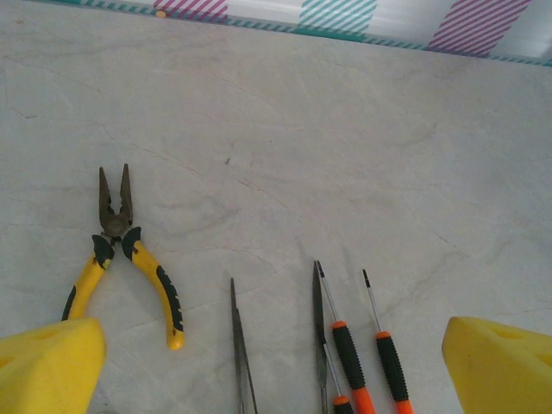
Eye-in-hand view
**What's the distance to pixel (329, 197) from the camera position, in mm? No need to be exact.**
about 311 mm

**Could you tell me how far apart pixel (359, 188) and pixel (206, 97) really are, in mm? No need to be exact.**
about 177 mm

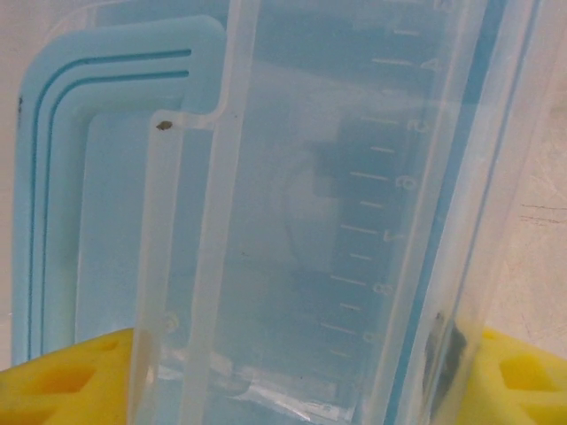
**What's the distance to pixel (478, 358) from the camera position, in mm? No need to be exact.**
about 71 mm

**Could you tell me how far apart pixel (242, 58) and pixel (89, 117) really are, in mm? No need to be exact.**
about 98 mm

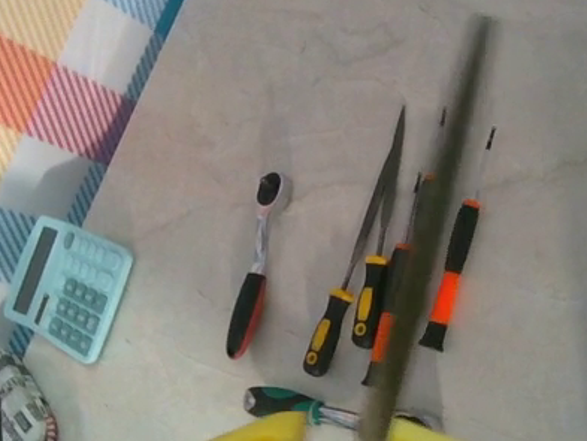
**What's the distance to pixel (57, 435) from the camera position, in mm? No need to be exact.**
about 595 mm

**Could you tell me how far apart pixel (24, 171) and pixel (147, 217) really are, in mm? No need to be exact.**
about 189 mm

